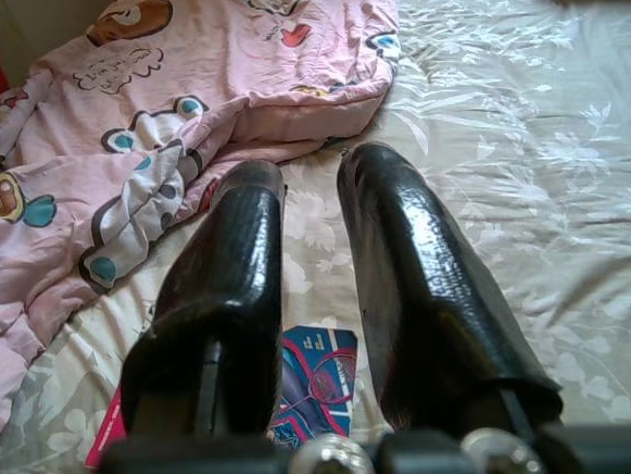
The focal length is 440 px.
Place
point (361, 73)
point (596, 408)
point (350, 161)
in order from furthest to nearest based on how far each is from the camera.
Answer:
point (361, 73), point (596, 408), point (350, 161)

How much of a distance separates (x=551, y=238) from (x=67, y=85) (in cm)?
61.7

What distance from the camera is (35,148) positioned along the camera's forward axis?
0.464 metres

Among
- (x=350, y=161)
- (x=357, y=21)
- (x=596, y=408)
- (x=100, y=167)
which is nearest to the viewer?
(x=350, y=161)

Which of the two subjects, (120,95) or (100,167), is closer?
(100,167)

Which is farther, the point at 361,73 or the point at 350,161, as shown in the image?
the point at 361,73

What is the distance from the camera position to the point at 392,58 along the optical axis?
1.846ft

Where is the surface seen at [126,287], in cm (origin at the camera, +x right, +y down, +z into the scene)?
(-16.6, 4.4, 37.4)

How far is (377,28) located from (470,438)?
0.646 metres

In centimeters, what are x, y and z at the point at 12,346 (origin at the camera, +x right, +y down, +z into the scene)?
(-22.2, 8.0, 30.8)

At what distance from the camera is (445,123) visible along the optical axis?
1.699 ft

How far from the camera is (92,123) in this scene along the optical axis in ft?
1.667

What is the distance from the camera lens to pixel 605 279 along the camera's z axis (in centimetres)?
37.4

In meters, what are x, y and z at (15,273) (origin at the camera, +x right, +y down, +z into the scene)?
(-0.238, 0.029, 0.334)

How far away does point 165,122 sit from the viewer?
0.510 m

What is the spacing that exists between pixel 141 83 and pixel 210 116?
0.205 metres

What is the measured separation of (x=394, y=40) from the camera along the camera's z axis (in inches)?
23.13

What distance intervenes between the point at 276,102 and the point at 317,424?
31.9 centimetres

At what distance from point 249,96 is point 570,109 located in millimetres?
393

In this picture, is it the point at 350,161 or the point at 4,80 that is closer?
the point at 350,161

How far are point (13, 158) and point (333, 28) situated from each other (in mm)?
467

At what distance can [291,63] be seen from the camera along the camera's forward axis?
1.938ft

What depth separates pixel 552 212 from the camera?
16.79 inches
